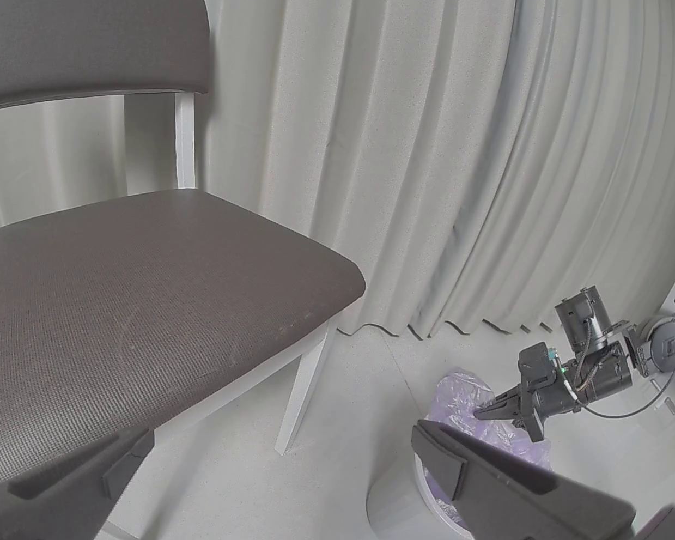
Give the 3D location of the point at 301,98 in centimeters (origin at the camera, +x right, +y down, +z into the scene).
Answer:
(-6.4, -37.0, 55.8)

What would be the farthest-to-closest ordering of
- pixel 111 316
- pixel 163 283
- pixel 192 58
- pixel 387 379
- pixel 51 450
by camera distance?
pixel 387 379 → pixel 192 58 → pixel 163 283 → pixel 111 316 → pixel 51 450

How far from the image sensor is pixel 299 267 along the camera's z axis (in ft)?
0.910

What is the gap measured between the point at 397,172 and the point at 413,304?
1.349 feet

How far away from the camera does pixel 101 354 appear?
0.124 metres

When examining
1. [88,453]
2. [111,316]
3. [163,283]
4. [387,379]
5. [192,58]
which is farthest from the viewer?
[387,379]

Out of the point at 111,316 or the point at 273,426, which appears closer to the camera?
the point at 111,316

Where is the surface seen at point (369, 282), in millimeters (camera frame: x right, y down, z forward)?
(89, 34, 786)

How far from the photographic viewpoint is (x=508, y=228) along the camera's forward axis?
88.7 centimetres

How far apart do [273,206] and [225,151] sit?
0.653ft

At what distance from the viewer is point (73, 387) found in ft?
0.326

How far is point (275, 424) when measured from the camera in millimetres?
565

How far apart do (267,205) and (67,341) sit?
62.1 centimetres

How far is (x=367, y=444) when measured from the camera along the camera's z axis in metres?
0.586

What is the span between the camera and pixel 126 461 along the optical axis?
0.191 ft

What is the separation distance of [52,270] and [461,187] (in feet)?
2.655

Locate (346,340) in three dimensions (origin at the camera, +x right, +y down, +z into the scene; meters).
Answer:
(0.033, 0.219, 0.875)

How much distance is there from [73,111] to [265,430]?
0.825 m

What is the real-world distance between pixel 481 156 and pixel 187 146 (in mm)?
710

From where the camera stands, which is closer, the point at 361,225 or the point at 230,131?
the point at 230,131

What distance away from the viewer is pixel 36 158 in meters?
0.394

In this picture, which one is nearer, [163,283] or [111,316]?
[111,316]

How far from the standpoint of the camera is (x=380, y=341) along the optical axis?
2.996 ft
